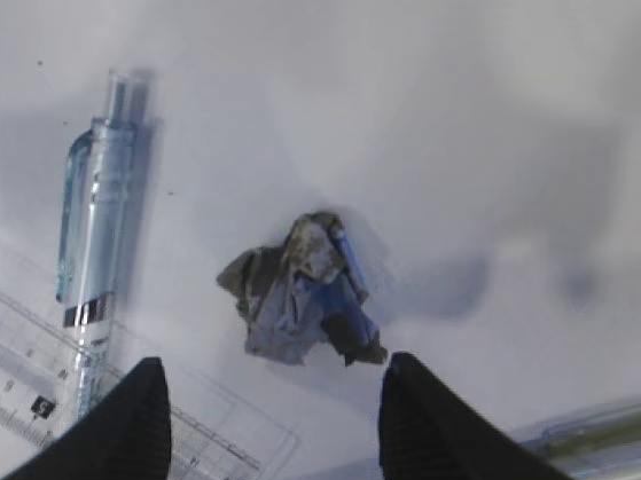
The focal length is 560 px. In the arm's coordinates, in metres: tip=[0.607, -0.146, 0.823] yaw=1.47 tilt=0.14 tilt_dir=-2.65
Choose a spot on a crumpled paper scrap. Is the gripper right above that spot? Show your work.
Crumpled paper scrap: at (302, 290)
Where the gripper would land: (273, 349)
Offset right in the picture ~ 0.006 m
Offset up in the picture ~ 0.013 m
Picture right, in the arm's axes = (cos(yaw), sin(yaw)) = (cos(1.47), sin(1.47)) = (0.101, 0.995)
Picture up, in the arm's axes = (-sin(yaw), cos(yaw)) = (-0.995, 0.101)
Move = offset right * picture right + offset up * picture up = 0.006 * (0.101, 0.995) + 0.013 * (-0.995, 0.101) = (-0.012, 0.007) m
New position = tip + move = (0.607, -0.146) + (-0.012, 0.007) = (0.595, -0.139) m
Length of the move = sqrt((-0.012)**2 + 0.007**2) = 0.014 m
Lined up (within 0.02 m)? 0.014 < 0.02, so yes
